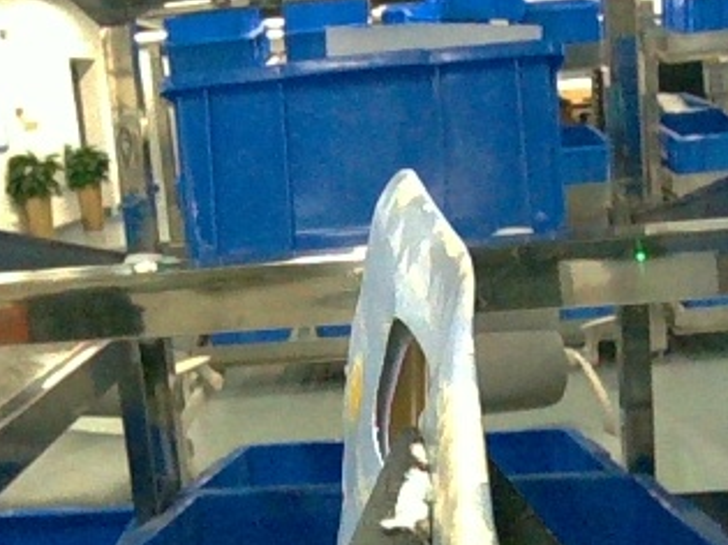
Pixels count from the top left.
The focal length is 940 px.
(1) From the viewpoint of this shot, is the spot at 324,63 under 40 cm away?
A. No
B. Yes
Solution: A
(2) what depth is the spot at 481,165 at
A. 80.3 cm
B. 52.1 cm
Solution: A
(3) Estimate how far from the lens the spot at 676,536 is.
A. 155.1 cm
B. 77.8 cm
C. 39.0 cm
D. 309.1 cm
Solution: B
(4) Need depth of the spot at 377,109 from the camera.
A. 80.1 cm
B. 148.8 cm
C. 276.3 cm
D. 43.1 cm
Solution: A
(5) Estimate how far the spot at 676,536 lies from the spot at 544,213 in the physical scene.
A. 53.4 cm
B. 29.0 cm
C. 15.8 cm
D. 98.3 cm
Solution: B
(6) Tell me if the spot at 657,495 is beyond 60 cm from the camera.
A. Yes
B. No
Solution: A
